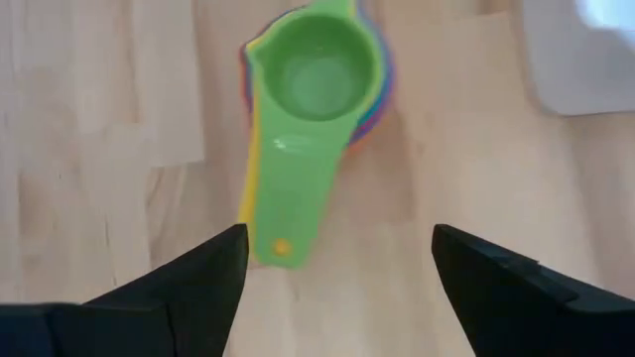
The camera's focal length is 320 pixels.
If you measured straight from point [22, 254] to point [582, 287] with a ruler, what would you get, in cm? -> 29.8 cm
If you measured straight from point [225, 328] to point [254, 120] with a ruler, what would you get, in cm? -> 9.8 cm
If you measured straight from point [520, 83] to point [122, 171] with a ruler, what would you get, in cm? -> 28.4 cm
